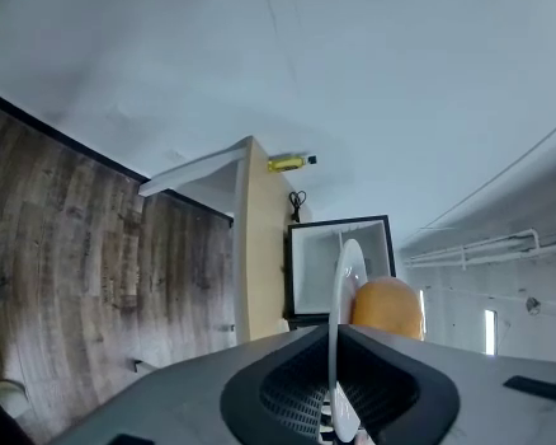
Input: What distance separates the food at pixel (387, 304) from the camera? Say it as you would aloud.
Output: Eleven centimetres.
Input: Let me check the distance from the point at (356, 125) to the food at pixel (387, 304). Say it as you would aloud.
Output: Sixty-five centimetres.
Input: Estimate the distance from the camera to the point at (201, 301). Say it as you would aloud.
Output: One hundred twenty-nine centimetres.
Input: Compute the depth of the point at (446, 230) in camera coordinates. Say it as you would aloud.
Output: Two hundred nineteen centimetres.
Input: Verify: the point at (397, 374) has smaller depth from the camera than the point at (179, 141).
Output: Yes.
